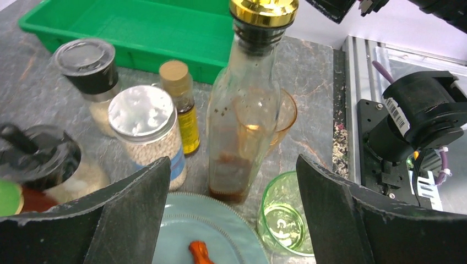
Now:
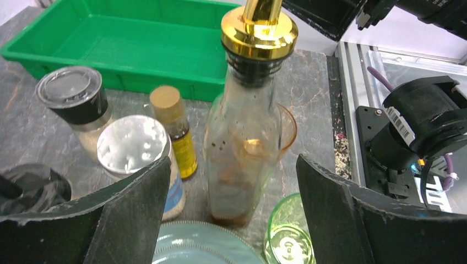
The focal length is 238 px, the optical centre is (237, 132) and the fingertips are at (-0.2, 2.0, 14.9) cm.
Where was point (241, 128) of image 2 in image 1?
[242, 96]
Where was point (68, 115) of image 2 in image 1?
[81, 84]
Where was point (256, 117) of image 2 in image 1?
[256, 86]
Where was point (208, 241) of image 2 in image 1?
[205, 213]
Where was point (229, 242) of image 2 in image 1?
[225, 215]
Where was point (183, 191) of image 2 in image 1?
[184, 165]
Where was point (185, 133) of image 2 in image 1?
[190, 109]
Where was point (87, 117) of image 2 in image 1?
[98, 87]
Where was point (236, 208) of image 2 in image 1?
[233, 185]
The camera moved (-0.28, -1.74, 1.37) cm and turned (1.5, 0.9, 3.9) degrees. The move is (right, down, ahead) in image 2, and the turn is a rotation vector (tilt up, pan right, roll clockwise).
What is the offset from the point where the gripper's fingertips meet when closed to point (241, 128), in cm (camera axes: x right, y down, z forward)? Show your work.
Same point in image 1: (242, 96)
Lens distortion: small
Corrected for the turn = (242, 96) rotated by (-1.5, -0.9, -3.9) degrees = (236, 102)
Parallax in y = 102 - 128 = -26 px
Pixels from centre = 102 - 132 = -30 px
Depth = (focal length × move down - pixels from centre × move ahead) / parallax = (238 × (-1.74) - (-30) × 1.37) / (-26) = (-414.12 - (-41.1)) / (-26) = -373.02 / (-26) = 14.3 cm
Right of the camera = (x - centre x) × depth / focal length = (241 - 237) × 14.3 / 238 = 0.2 cm
Down from the camera = (y - centre y) × depth / focal length = (128 - 132) × 14.3 / 238 = -0.2 cm
From the fingertips = (right, down, depth) - fingertips = (0.2, -0.2, 14.3) - (-0.2, 2.0, 14.9) = (0.4, -2.2, -0.6) cm
Between the fingers? no
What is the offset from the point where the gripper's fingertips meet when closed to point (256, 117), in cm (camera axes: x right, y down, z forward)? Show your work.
Same point in image 1: (256, 86)
Lens distortion: small
Corrected for the turn = (256, 86) rotated by (-1.5, -0.9, -3.9) degrees = (249, 91)
Parallax in y = 91 - 117 = -26 px
Pixels from centre = 91 - 132 = -41 px
Depth = (focal length × move down - pixels from centre × move ahead) / parallax = (238 × (-1.74) - (-41) × 1.37) / (-26) = (-414.12 - (-56.17)) / (-26) = -357.95 / (-26) = 13.8 cm
Right of the camera = (x - centre x) × depth / focal length = (256 - 237) × 13.8 / 238 = 1.1 cm
Down from the camera = (y - centre y) × depth / focal length = (117 - 132) × 13.8 / 238 = -0.9 cm
From the fingertips = (right, down, depth) - fingertips = (1.1, -0.9, 13.8) - (-0.2, 2.0, 14.9) = (1.3, -2.9, -1.1) cm
Between the fingers? no
